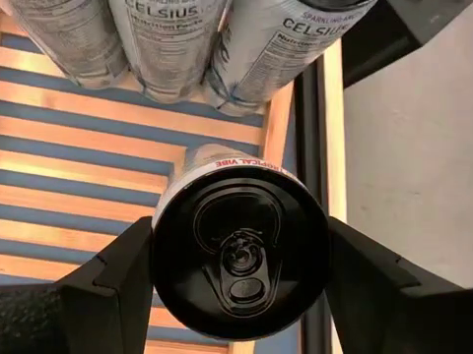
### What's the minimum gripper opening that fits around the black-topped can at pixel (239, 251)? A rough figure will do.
roughly 5 centimetres

